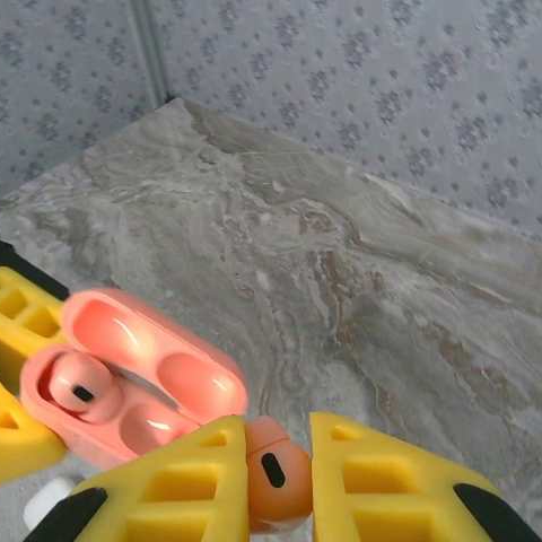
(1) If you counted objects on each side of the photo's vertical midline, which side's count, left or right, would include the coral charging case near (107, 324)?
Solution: left
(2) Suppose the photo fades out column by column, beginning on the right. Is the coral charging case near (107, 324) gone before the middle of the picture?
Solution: no
